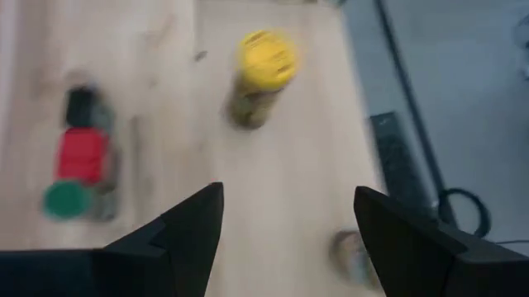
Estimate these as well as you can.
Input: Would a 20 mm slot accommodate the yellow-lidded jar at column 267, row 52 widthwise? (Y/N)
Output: N.
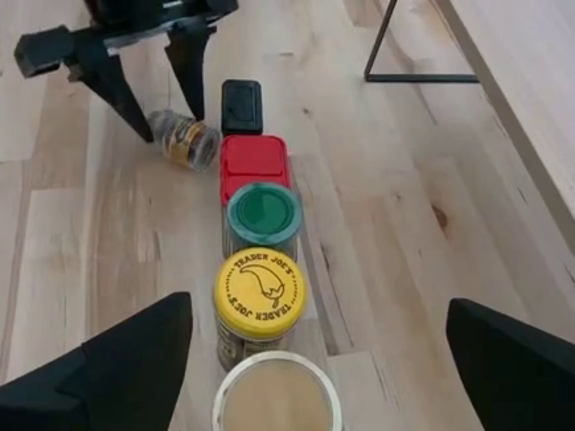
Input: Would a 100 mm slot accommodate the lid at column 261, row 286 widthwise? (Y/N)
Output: Y.
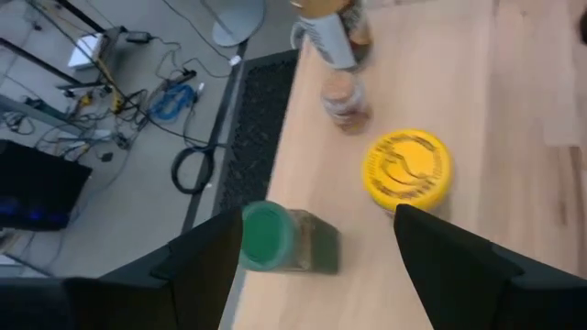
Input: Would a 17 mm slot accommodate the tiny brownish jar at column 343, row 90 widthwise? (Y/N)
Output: N.
